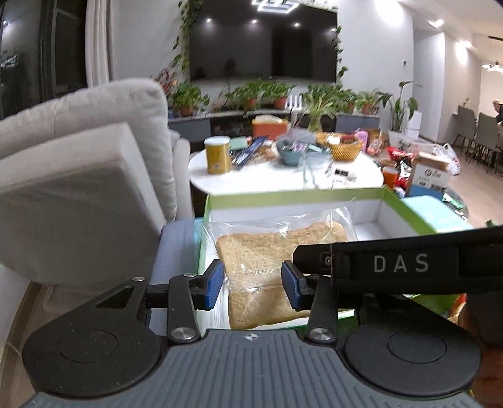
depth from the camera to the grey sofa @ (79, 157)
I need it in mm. about 231 millimetres
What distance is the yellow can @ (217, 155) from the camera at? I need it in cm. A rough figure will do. about 76 centimetres
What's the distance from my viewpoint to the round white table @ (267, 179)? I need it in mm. about 753 millimetres
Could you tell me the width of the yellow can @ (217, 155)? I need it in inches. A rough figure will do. about 3 inches
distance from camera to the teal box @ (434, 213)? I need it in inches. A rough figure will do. about 15 inches
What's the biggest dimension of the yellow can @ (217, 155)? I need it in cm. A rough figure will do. about 14 centimetres
